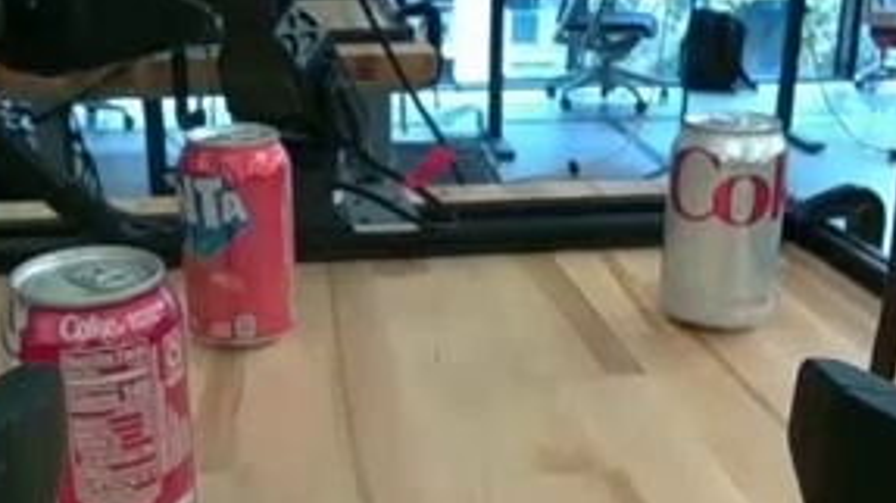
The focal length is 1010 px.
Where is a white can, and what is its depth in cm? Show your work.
Pixel: (725, 170)
Endpoints: (717, 327), (733, 112)
Size in pixels = √((733 − 717)² + (327 − 112)²) = 216 px
Physical size ≈ 13.0 cm
Distance from the camera = focal length × physical size ÷ size in pixels = 1010 × 13.0 ÷ 216 = 60.8 cm
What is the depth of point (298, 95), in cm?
69.4
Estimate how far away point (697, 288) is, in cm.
61.9
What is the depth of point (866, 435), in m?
0.099
